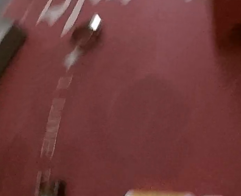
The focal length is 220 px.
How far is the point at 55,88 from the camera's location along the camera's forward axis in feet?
0.774

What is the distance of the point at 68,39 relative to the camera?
0.881ft

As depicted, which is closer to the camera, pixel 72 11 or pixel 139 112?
pixel 139 112

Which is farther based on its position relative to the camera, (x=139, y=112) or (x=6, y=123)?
(x=6, y=123)

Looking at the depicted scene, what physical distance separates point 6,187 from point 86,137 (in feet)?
0.412

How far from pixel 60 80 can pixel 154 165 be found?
145 millimetres

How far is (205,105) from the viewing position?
15.8cm

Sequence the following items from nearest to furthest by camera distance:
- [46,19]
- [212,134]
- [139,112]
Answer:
[212,134]
[139,112]
[46,19]

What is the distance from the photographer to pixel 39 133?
21.9cm

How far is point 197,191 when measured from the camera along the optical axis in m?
0.132

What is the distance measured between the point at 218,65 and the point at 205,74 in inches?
0.56

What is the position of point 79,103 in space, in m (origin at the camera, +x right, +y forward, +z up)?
(-0.040, 0.210, -0.005)

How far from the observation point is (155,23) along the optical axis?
0.220 meters

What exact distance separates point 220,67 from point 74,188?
0.162 metres

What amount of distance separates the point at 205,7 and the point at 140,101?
4.95 inches

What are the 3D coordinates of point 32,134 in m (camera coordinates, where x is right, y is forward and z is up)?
(-0.099, 0.223, -0.035)

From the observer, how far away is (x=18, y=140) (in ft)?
0.754

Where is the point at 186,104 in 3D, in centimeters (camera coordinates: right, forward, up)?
(5.2, 16.4, -0.5)

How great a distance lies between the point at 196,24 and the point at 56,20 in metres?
0.210

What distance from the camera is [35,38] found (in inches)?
12.31

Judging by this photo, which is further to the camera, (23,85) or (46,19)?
(46,19)

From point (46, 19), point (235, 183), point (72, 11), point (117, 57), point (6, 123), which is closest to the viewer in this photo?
point (235, 183)

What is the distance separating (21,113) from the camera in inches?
9.71
